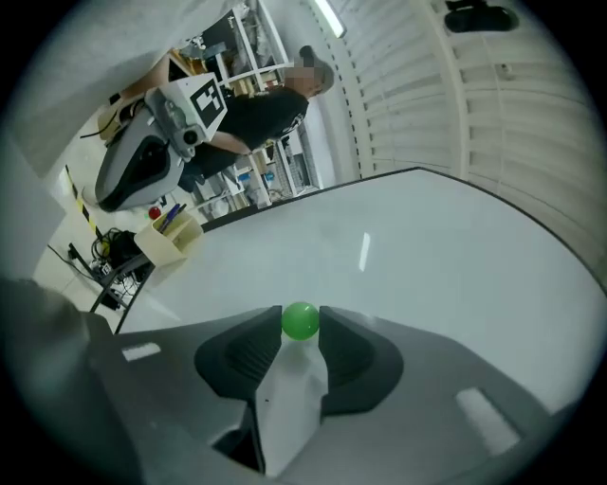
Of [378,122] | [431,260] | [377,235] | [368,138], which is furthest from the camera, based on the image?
[368,138]

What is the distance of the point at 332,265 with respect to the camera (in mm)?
176

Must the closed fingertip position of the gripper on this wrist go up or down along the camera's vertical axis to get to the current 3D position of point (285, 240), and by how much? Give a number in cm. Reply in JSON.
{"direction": "up", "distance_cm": 5.4}

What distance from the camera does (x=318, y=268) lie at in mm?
178

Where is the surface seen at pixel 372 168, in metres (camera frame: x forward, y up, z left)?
(1.924, 1.100, -1.043)

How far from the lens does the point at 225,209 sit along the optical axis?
1.862m

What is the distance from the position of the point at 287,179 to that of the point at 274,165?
0.266 m

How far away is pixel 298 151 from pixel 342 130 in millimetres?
780

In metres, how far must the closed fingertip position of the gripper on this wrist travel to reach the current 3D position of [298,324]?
0.013

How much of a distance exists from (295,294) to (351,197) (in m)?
0.270

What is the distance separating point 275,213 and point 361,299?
11.20 inches

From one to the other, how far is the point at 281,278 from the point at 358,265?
0.321ft

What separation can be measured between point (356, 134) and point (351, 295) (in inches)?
98.73

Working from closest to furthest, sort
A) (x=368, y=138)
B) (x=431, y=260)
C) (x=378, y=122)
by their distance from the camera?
(x=431, y=260) → (x=378, y=122) → (x=368, y=138)

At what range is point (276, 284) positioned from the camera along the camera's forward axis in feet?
0.561

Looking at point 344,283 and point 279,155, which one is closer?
point 344,283

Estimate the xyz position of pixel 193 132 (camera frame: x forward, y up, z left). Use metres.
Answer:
(0.118, 0.125, 0.126)

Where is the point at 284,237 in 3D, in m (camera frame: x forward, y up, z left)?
(0.256, 0.006, 0.035)

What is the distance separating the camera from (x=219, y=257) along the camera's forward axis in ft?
0.826

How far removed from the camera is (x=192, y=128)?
0.371ft

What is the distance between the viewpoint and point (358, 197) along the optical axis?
12.53 inches

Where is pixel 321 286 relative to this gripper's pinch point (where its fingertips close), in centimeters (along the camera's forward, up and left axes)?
(4.8, 0.1, -2.7)

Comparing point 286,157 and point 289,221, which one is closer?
point 289,221

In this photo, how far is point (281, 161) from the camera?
174.3cm

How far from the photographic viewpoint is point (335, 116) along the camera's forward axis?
173.9 centimetres

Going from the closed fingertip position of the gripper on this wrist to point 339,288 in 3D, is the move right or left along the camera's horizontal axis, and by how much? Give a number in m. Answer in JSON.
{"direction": "right", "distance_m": 0.045}

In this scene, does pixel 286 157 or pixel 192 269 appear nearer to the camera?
pixel 192 269
